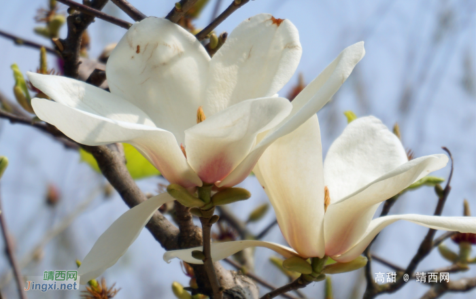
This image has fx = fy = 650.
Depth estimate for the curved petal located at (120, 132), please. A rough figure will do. 0.22 meters
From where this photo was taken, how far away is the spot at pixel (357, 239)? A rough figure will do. 0.28 meters
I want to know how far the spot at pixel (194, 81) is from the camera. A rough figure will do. 0.28 meters
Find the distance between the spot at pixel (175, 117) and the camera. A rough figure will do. 0.28 meters
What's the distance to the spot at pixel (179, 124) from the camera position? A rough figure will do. 0.28 meters
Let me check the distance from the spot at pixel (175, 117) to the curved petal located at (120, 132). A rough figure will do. 0.06 meters
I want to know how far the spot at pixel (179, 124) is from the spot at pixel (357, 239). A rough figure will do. 0.09 meters
